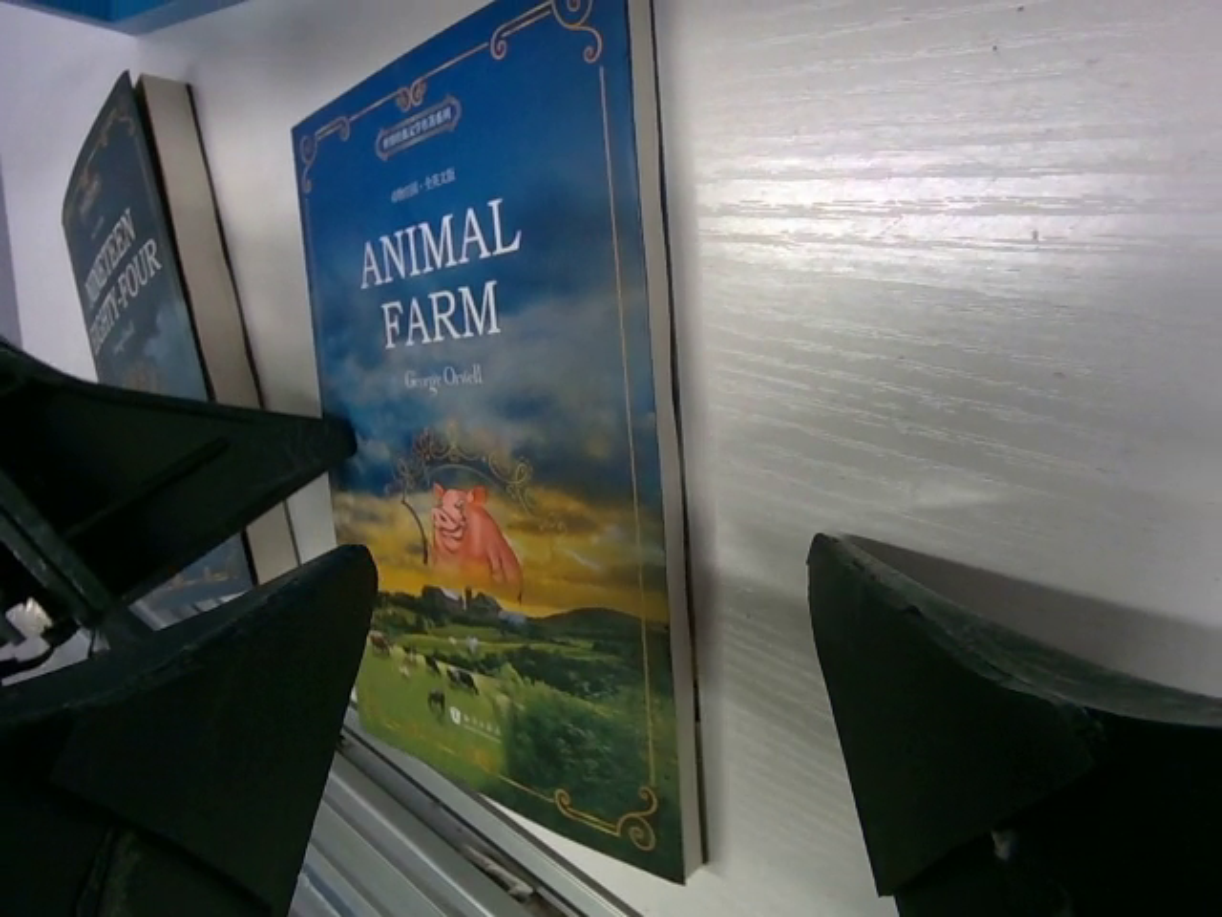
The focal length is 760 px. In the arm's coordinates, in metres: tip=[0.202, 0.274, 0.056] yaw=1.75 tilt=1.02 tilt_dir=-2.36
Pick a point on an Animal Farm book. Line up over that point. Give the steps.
Animal Farm book: pixel (482, 182)
Spot straight below the gripper: (662, 543)
Gap right in the picture ≈ -0.047 m
Gap up in the picture ≈ 0.085 m
Picture right, in the arm's axes = (cos(yaw), sin(yaw)) = (cos(1.75), sin(1.75)) = (-0.178, 0.984)
Picture up, in the arm's axes = (-sin(yaw), cos(yaw)) = (-0.984, -0.178)
Move = gap right × picture right + gap up × picture up = -0.047 × (-0.178, 0.984) + 0.085 × (-0.984, -0.178) = (-0.075, -0.061) m
New position = tip + move = (0.202, 0.274) + (-0.075, -0.061) = (0.127, 0.213) m
Distance to move = √((-0.075)² + (-0.061)²) = 0.097 m
Lined up already (within 0.02 m)? 0.097 ≥ 0.02, so no
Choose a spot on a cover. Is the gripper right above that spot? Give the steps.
Cover: pixel (117, 228)
Spot straight below the gripper: (662, 543)
Gap right in the picture ≈ -0.272 m
Gap up in the picture ≈ 0.105 m
Picture right, in the arm's axes = (cos(yaw), sin(yaw)) = (cos(1.75), sin(1.75)) = (-0.178, 0.984)
Picture up, in the arm's axes = (-sin(yaw), cos(yaw)) = (-0.984, -0.178)
Move = gap right × picture right + gap up × picture up = -0.272 × (-0.178, 0.984) + 0.105 × (-0.984, -0.178) = (-0.055, -0.286) m
New position = tip + move = (0.202, 0.274) + (-0.055, -0.286) = (0.147, -0.012) m
Distance to move = √((-0.055)² + (-0.286)²) = 0.291 m
Lined up (within 0.02 m)? 0.291 ≥ 0.02, so no
